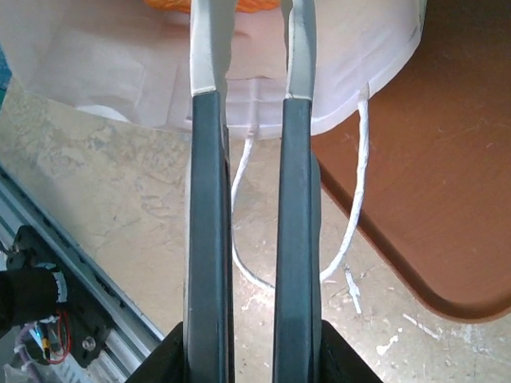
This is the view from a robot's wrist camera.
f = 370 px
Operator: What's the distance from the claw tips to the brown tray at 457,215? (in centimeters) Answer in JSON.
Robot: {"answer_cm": 20.2}
